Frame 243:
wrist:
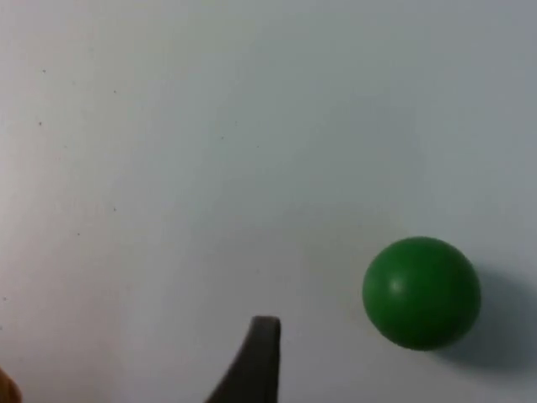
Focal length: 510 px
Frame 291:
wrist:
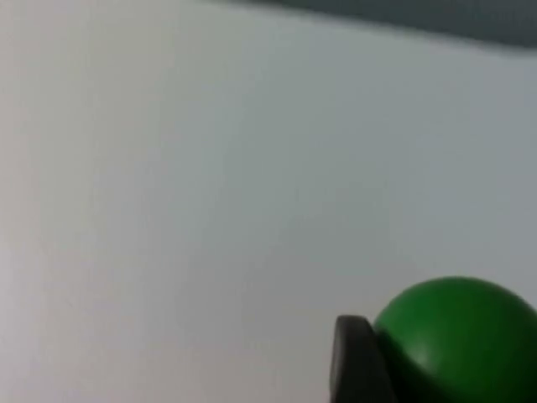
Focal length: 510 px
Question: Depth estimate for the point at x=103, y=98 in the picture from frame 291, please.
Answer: 286 millimeters.

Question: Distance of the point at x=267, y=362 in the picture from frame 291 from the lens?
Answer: Roughly 228 millimeters.

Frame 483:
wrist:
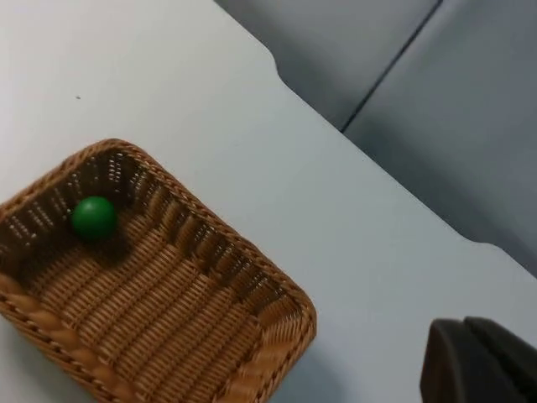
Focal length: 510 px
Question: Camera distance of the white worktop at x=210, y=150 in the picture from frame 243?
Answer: The camera is 250 millimeters from the white worktop at x=210, y=150 in the picture from frame 243.

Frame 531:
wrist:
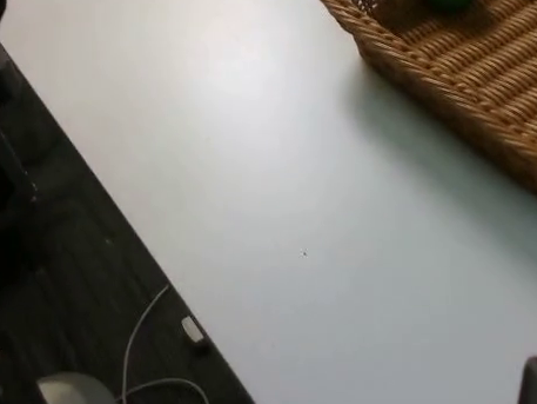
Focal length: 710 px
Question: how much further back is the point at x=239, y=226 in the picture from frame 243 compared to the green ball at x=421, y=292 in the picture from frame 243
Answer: 57 millimeters farther.

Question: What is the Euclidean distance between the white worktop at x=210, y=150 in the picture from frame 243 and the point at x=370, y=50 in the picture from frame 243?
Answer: Close to 93 millimeters.

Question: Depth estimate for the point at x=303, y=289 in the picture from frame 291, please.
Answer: Its depth is about 238 millimeters.

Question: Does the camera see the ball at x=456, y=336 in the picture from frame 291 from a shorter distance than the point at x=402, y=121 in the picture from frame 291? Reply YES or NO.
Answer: YES.

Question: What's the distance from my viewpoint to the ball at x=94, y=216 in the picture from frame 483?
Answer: I'd say 504 millimeters.

